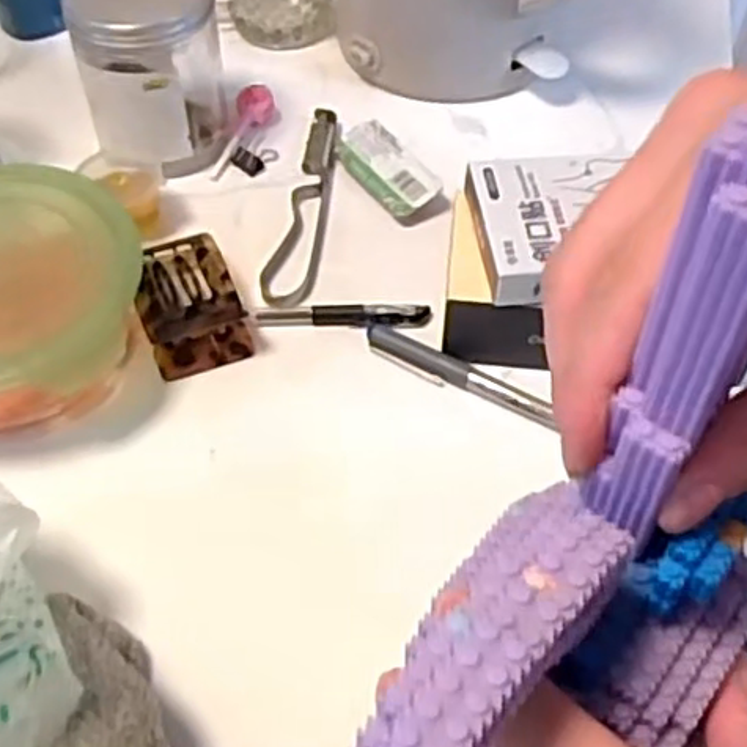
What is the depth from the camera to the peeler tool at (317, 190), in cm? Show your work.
Edges: (335, 114), (269, 307)
Actual size parallel to the image plane: about 12.0 cm
Apparent size = sqrt((335 - 269)^2 + (307 - 114)^2) = 204 px
Focal length: about 940 px
Depth = focal length * actual size / apparent size = 940 * 12.0 / 204 = 55.3 cm
